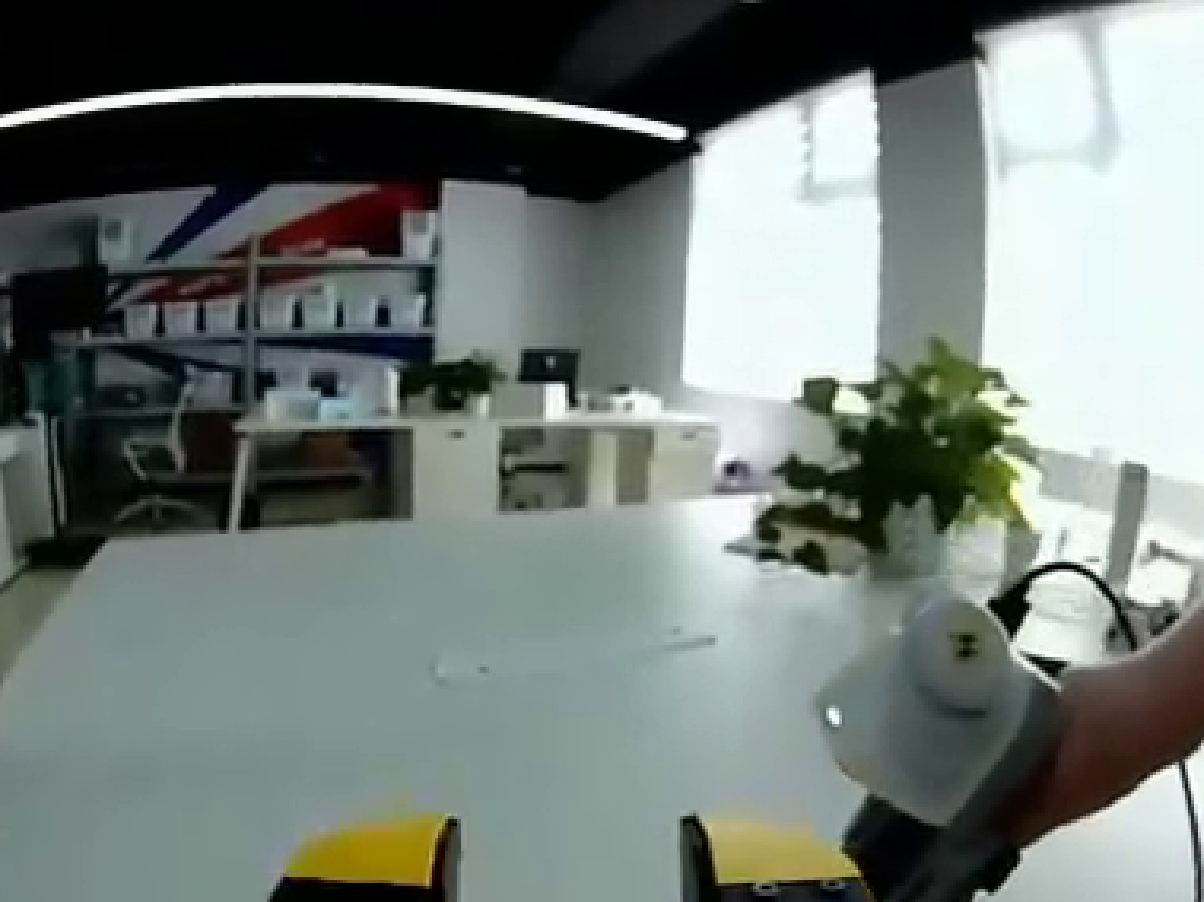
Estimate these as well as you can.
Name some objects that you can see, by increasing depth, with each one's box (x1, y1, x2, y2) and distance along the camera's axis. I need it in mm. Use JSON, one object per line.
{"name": "green potted plant", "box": [753, 340, 1036, 575], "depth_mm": 875}
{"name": "black computer monitor", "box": [10, 264, 108, 359], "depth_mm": 2952}
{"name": "white desk", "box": [226, 413, 718, 534], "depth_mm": 2997}
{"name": "green potted plant", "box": [400, 353, 505, 416], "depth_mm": 3401}
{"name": "black computer monitor", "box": [518, 349, 578, 391], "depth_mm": 3785}
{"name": "white office chair", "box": [114, 378, 216, 527], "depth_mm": 4102}
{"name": "white office chair", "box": [499, 429, 581, 511], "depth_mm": 4390}

